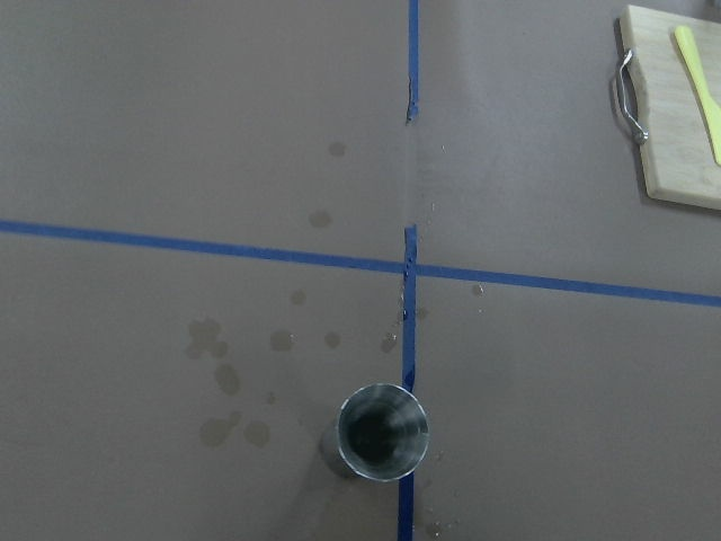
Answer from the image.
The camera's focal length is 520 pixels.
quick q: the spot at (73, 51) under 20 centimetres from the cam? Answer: no
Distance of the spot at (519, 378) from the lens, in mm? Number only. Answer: 410
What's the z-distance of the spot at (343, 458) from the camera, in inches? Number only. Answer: 14.1
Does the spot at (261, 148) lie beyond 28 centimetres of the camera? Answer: yes
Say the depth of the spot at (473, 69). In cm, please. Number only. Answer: 52.5
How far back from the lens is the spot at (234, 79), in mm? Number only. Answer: 475
